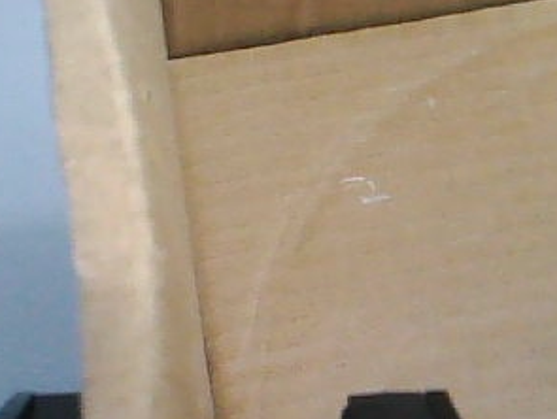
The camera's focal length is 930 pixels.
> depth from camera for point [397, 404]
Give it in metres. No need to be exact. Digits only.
0.10
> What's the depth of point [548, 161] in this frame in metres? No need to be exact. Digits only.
0.30
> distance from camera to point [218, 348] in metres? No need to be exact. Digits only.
0.27
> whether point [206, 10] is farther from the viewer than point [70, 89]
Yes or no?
Yes.
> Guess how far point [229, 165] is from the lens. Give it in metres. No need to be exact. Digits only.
0.29
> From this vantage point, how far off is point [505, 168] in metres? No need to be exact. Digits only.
0.30
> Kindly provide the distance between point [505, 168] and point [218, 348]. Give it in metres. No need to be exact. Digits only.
0.11
